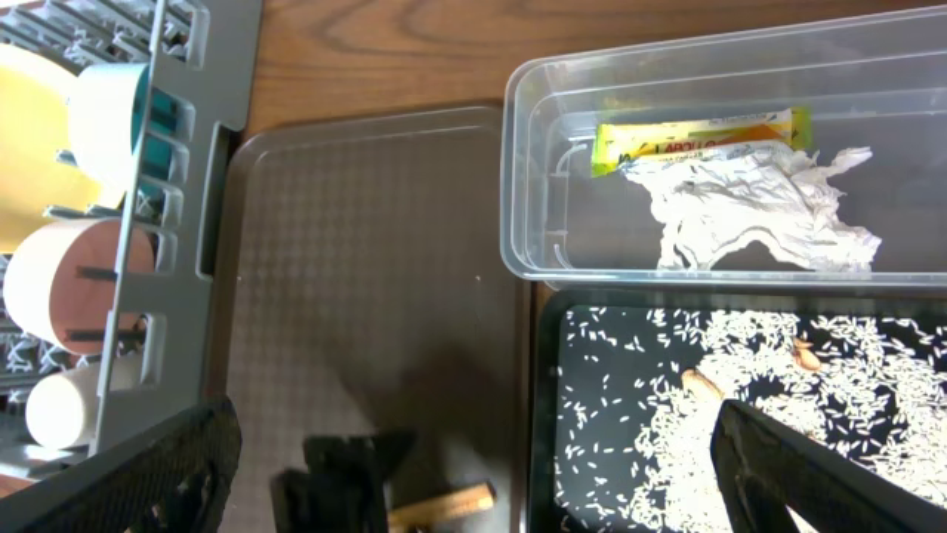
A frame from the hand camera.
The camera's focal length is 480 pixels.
Q: How far ahead of your fingertips is the paper at pixel [737, 197], counting only the way the gripper faces?
A: 0.40m B: 0.23m C: 0.70m
A: B: 0.23m
Q: Where does the paper at pixel [737, 197] sit laterally compared with the fingertips?
A: 0.17m right B: 0.17m left
A: A: 0.17m right
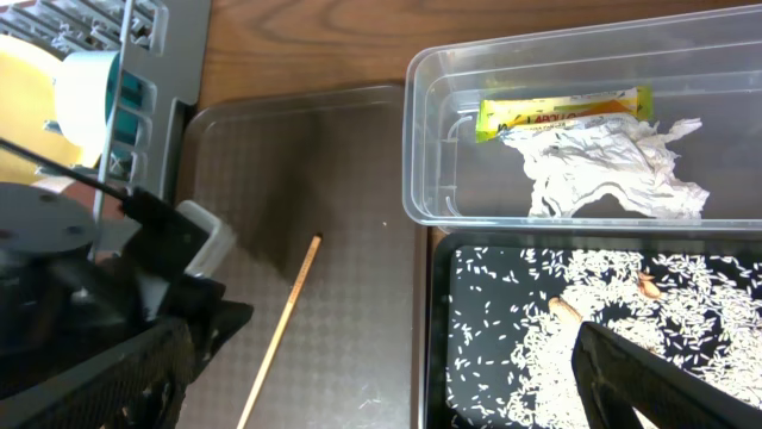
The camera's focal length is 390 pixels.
Q: How far ahead of your fingertips is the black tray at pixel [739, 246], counting only the way the gripper faces?
A: 0.27m B: 0.08m C: 0.18m D: 0.12m
A: C: 0.18m
Q: Where does the black tray at pixel [739, 246] sit laterally compared with the fingertips?
A: 0.27m right B: 0.27m left
A: A: 0.27m right
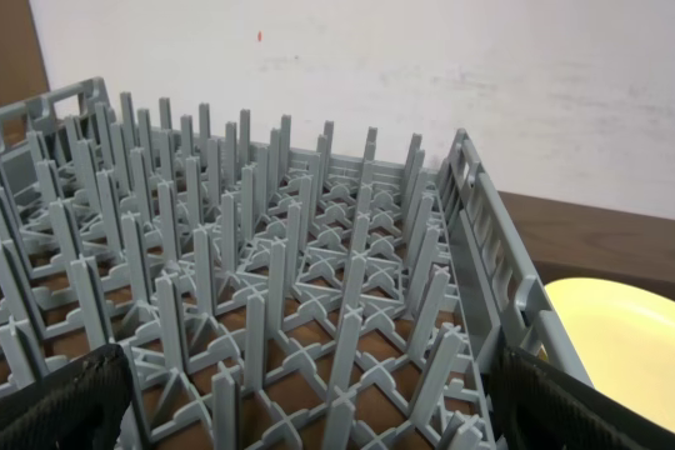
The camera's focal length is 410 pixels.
Q: How far ahead of your fingertips is the yellow plate at pixel [635, 333], counting only the way the gripper faces?
A: 0.13m B: 0.20m
A: B: 0.20m
Q: Where does the grey dish rack at pixel [224, 225] sit laterally compared with the fingertips?
A: 0.07m left B: 0.07m right
A: A: 0.07m left
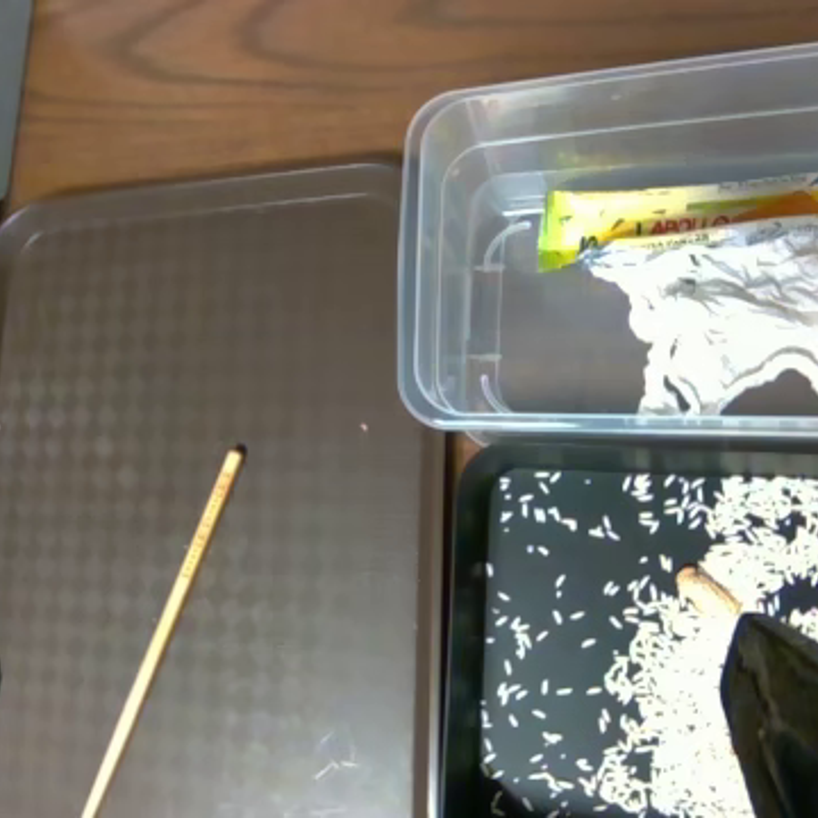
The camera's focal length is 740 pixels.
Q: How far ahead of your fingertips is the black tray at pixel [476, 485], counting only the way the gripper faces?
A: 0.44m B: 0.24m C: 0.13m D: 0.07m
A: B: 0.24m
Q: Where does the black tray at pixel [476, 485] sit laterally compared with the fingertips?
A: 0.06m right B: 0.06m left
A: A: 0.06m right
